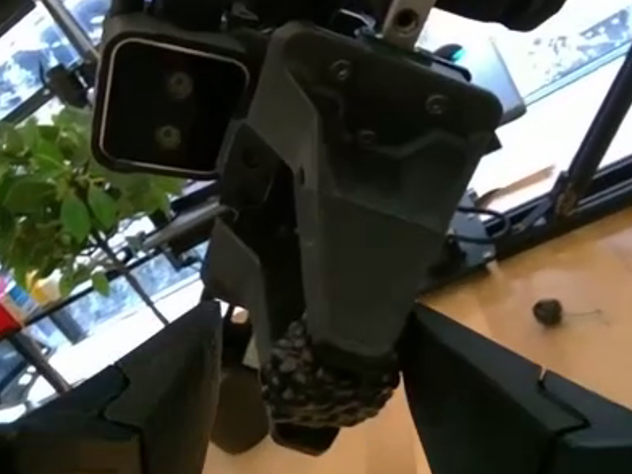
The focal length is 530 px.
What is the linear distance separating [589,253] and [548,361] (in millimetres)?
154

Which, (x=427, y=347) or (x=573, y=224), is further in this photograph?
(x=573, y=224)

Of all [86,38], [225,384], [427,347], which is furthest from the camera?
[86,38]

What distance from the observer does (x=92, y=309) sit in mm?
3910

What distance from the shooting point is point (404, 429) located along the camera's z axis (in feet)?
1.66

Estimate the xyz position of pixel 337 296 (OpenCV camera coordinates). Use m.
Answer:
(0.004, 0.012, 0.103)

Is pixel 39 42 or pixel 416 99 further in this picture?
pixel 39 42

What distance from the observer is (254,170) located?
16.6cm

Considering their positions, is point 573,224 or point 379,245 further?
point 573,224

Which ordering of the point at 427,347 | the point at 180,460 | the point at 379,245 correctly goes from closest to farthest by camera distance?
the point at 180,460, the point at 427,347, the point at 379,245

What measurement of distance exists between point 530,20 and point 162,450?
134 mm

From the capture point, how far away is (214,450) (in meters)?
0.63

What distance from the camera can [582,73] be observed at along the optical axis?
3126 millimetres

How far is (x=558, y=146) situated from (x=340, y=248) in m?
0.79

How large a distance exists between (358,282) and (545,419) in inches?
1.91

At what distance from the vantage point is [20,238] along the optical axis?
0.46 m

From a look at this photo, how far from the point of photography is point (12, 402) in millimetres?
3110

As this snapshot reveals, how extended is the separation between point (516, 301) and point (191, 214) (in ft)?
2.37

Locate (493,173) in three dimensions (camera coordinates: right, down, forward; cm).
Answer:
(27.8, -10.0, 85.4)

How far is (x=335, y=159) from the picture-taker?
12.3 centimetres

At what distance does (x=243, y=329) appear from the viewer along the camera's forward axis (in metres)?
0.21

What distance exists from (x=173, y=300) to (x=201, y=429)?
3.81 meters

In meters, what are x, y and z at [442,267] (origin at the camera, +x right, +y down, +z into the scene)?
(0.153, 0.038, 0.661)
